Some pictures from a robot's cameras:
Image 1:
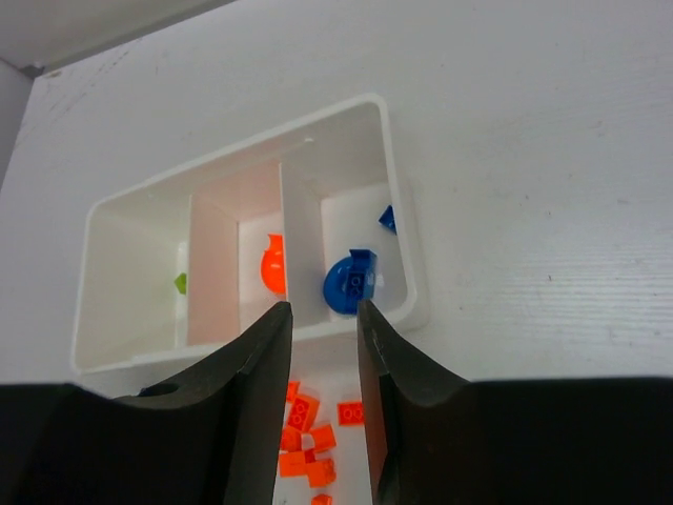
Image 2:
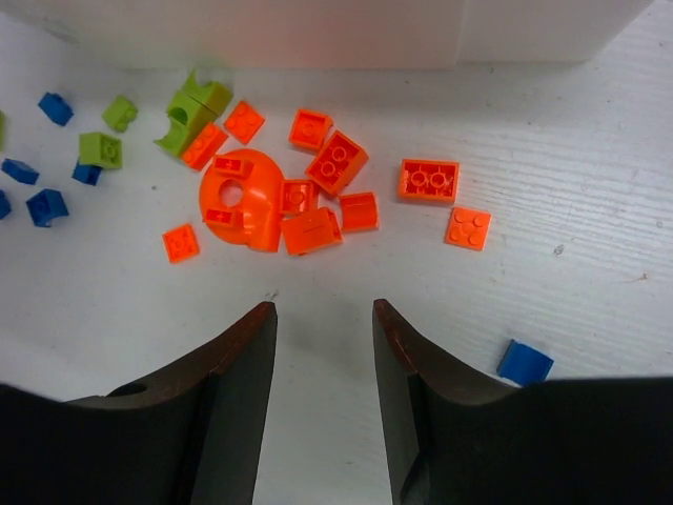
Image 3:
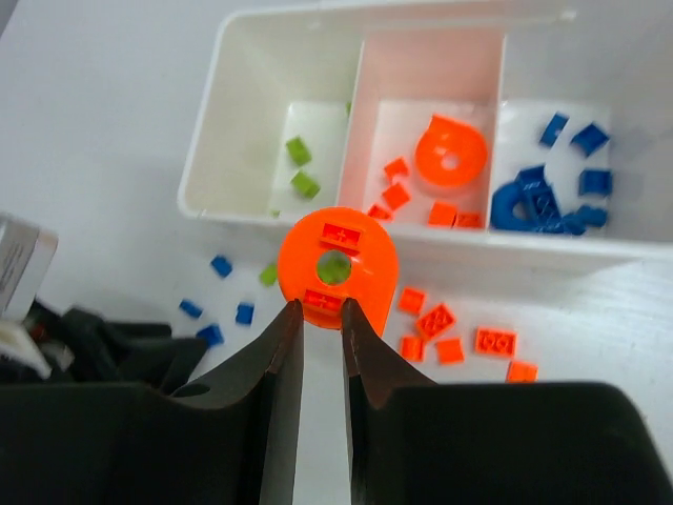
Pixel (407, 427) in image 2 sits 0.070m from the camera.
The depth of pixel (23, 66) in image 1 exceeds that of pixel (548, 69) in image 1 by 0.383m.
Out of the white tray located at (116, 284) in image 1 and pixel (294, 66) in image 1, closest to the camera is the white tray located at (116, 284) in image 1.
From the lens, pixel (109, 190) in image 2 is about 0.225m away.
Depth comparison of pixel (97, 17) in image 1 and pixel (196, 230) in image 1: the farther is pixel (97, 17) in image 1.
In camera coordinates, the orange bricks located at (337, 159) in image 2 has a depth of 0.180m.
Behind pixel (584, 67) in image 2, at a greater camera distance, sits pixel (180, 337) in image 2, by 0.042m.
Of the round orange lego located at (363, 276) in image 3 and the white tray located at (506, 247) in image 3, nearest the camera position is the round orange lego.
